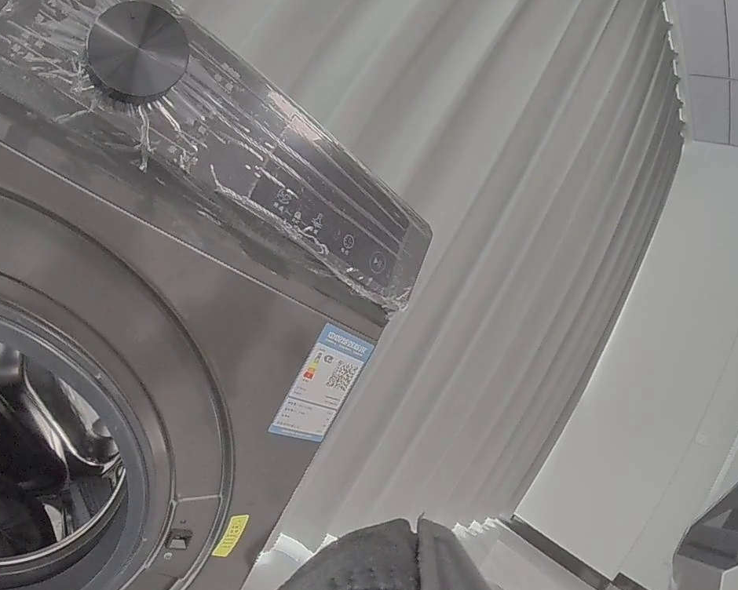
From the camera's point of view, which is nearer: the point at (562, 547) or the point at (254, 389)? point at (254, 389)
How far away does the point at (133, 303) sit from the point where this was shot? Answer in centimeters. 25.2
Distance between the point at (363, 71) and the point at (319, 371) please
Answer in centimeters. 61.3
What's the camera depth reading for the point at (363, 71)? Answer in centimeters. 72.2
Report the depth value at the point at (170, 405). Answer in centimeters. 29.0
